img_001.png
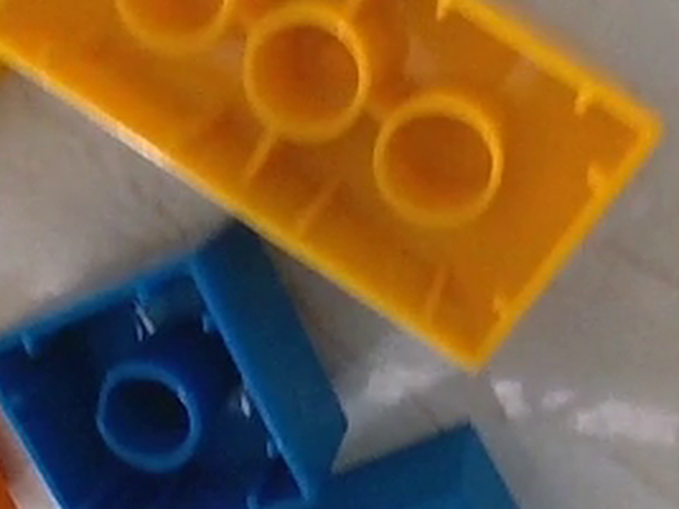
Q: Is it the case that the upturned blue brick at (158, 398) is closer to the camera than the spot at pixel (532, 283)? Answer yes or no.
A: No
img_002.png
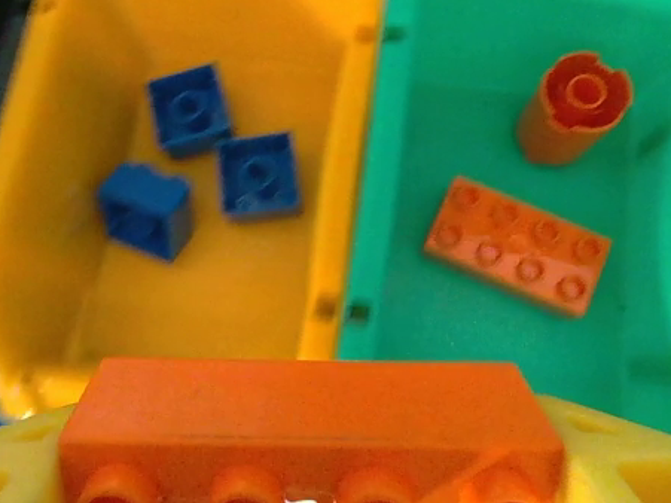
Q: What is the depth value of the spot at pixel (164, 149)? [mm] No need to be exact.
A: 238
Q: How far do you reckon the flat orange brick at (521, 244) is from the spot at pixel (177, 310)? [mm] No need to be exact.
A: 141
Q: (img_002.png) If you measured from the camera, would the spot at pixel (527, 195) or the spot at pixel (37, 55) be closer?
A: spot at pixel (37, 55)
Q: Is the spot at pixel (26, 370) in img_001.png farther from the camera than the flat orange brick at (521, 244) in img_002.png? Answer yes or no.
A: No
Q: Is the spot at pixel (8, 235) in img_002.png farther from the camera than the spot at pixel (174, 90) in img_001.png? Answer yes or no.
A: Yes
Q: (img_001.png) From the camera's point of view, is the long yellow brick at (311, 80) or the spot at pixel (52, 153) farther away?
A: spot at pixel (52, 153)
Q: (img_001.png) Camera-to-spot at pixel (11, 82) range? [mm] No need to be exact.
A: 130
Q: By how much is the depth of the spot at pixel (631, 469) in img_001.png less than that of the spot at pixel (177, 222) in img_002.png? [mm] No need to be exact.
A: 101
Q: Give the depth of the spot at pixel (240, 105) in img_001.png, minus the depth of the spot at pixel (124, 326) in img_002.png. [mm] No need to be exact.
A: -129
